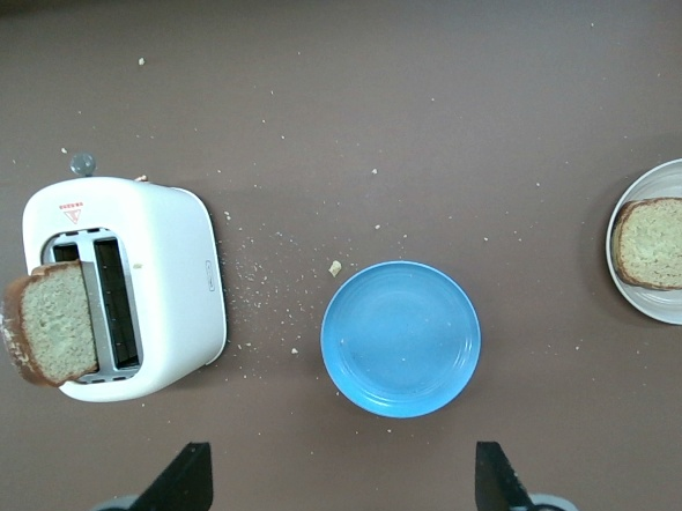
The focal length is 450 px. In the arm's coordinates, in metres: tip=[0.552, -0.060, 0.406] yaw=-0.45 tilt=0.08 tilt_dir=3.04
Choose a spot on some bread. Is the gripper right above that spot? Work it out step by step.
Bread: pixel (44, 324)
Where the gripper would land: (389, 294)
Error right in the image ≈ -0.288 m
Error up in the image ≈ 0.006 m (measured in the arm's xy plane; from this camera angle, the point appears below the landing spot)
Image right, in the arm's axes = (cos(yaw), sin(yaw)) = (cos(-0.45), sin(-0.45)) = (0.900, -0.435)
Image up, in the arm's axes = (-sin(yaw), cos(yaw)) = (0.435, 0.900)
Move = error right × image right + error up × image up = -0.288 × (0.900, -0.435) + 0.006 × (0.435, 0.900) = (-0.257, 0.131) m
Goal = tip + move = (0.552, -0.060) + (-0.257, 0.131) = (0.295, 0.071) m
Distance to move = √((-0.257)² + 0.131²) = 0.288 m
Lined up (within 0.02 m)? 0.288 ≥ 0.02, so no
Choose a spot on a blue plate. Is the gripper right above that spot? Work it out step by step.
Blue plate: pixel (401, 328)
Where the gripper would land: (389, 294)
Error right in the image ≈ 0.015 m
Error up in the image ≈ -0.044 m
Image right, in the arm's axes = (cos(yaw), sin(yaw)) = (cos(-0.45), sin(-0.45)) = (0.900, -0.435)
Image up, in the arm's axes = (-sin(yaw), cos(yaw)) = (0.435, 0.900)
Move = error right × image right + error up × image up = 0.015 × (0.900, -0.435) + (-0.044) × (0.435, 0.900) = (-0.006, -0.046) m
Goal = tip + move = (0.552, -0.060) + (-0.006, -0.046) = (0.546, -0.106) m
Distance to move = √((-0.006)² + (-0.046)²) = 0.046 m
Lined up (within 0.02 m)? 0.046 ≥ 0.02, so no
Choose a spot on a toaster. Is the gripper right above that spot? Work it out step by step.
Toaster: pixel (140, 236)
Where the gripper would land: (389, 294)
Error right in the image ≈ -0.229 m
Error up in the image ≈ 0.079 m
Image right, in the arm's axes = (cos(yaw), sin(yaw)) = (cos(-0.45), sin(-0.45)) = (0.900, -0.435)
Image up, in the arm's axes = (-sin(yaw), cos(yaw)) = (0.435, 0.900)
Move = error right × image right + error up × image up = -0.229 × (0.900, -0.435) + 0.079 × (0.435, 0.900) = (-0.172, 0.171) m
Goal = tip + move = (0.552, -0.060) + (-0.172, 0.171) = (0.380, 0.111) m
Distance to move = √((-0.172)² + 0.171²) = 0.243 m
Lined up (within 0.02 m)? 0.243 ≥ 0.02, so no
